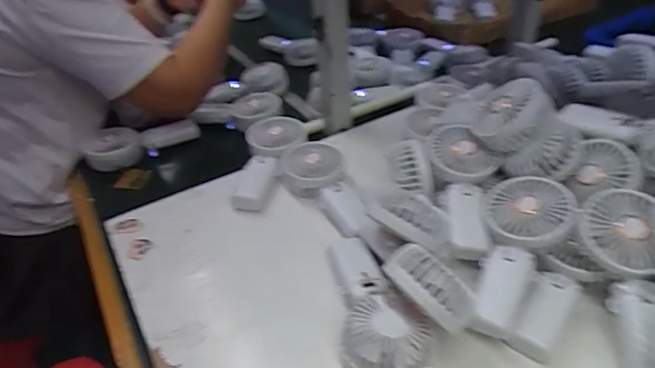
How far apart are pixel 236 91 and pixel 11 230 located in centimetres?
47.1

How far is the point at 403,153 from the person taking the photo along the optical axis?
0.624 m

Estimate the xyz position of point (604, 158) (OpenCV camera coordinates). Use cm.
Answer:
(32.0, -3.0, 55.3)

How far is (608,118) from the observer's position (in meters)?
0.580

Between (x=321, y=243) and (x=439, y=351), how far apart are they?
0.641 ft

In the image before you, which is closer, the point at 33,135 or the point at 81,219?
the point at 81,219

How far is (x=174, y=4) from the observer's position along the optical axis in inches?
41.47

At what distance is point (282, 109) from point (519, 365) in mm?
602

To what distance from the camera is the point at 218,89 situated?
3.172 feet

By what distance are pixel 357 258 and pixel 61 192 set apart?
54.2cm

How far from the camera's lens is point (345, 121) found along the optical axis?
34.41 inches

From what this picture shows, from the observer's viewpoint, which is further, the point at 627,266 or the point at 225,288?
the point at 225,288

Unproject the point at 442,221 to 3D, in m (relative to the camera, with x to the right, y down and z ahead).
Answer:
(0.116, 0.038, 0.481)

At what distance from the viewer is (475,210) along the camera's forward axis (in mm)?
548

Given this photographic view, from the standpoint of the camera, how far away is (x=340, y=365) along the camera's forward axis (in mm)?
448

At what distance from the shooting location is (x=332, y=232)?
0.588 m

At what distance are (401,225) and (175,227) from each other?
1.068ft

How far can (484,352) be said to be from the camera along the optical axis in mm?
452

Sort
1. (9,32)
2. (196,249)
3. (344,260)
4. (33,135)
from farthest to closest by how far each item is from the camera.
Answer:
1. (33,135)
2. (9,32)
3. (196,249)
4. (344,260)

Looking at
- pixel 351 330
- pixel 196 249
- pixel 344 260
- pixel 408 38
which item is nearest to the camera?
pixel 351 330

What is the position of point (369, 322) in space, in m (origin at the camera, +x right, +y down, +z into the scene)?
(0.038, 0.127, 0.438)

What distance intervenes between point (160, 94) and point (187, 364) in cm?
62.5
